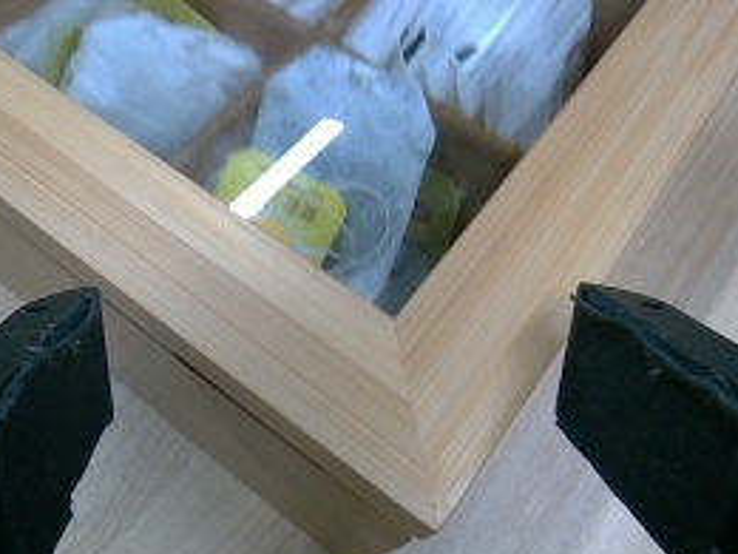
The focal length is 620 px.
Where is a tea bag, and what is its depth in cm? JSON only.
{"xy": [327, 89], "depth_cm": 13.3}
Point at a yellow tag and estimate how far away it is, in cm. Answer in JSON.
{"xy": [302, 220], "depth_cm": 13.3}
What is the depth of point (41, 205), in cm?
11.0
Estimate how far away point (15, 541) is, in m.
0.073
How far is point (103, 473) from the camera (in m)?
0.173
